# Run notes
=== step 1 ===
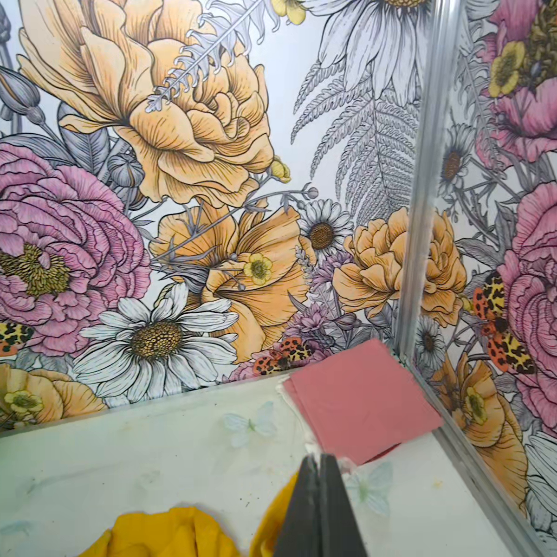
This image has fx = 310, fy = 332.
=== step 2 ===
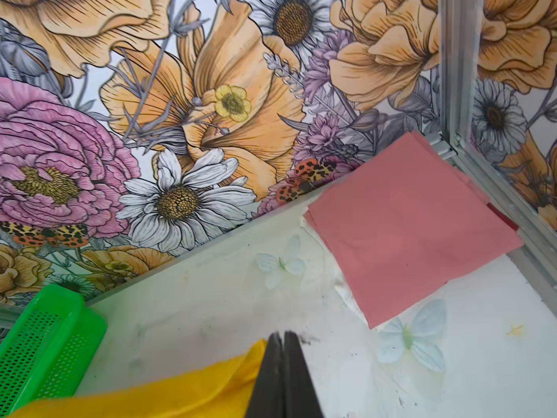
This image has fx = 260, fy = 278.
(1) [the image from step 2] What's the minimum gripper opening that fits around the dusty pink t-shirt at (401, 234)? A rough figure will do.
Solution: Roughly 9 in.
